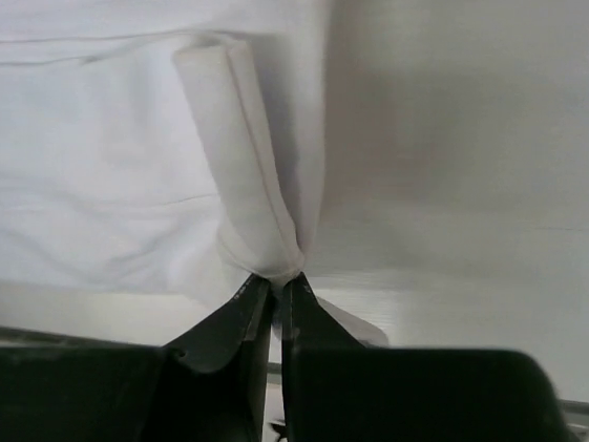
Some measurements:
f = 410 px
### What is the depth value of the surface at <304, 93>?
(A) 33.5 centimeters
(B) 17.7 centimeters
(B)

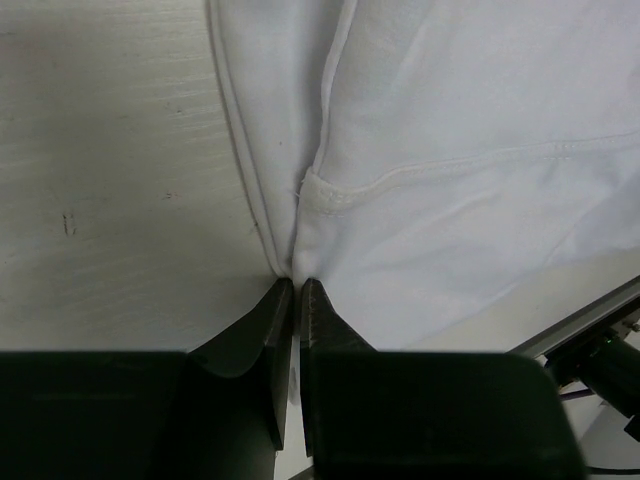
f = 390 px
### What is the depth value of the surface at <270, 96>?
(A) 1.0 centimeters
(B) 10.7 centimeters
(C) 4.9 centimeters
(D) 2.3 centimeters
(B)

